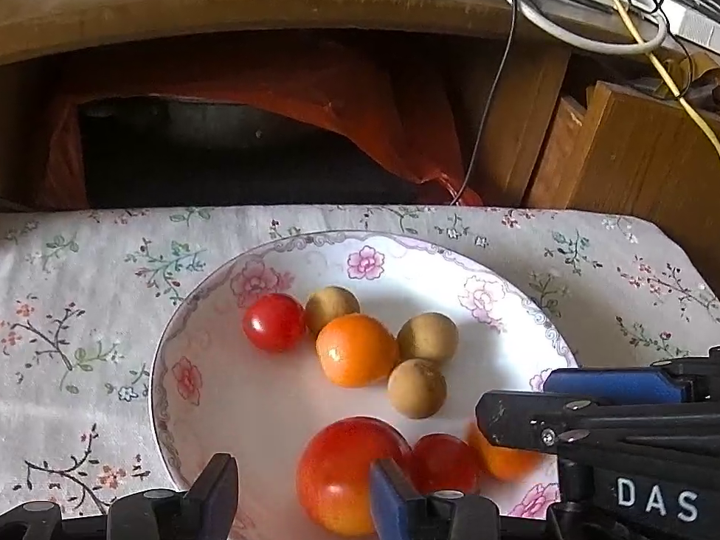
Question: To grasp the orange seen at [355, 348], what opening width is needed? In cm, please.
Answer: 3.3 centimetres

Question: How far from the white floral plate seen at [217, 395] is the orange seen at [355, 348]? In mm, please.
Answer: 63 millimetres

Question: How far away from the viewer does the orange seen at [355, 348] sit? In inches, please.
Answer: 9.2 inches

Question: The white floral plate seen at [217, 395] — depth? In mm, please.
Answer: 235 millimetres

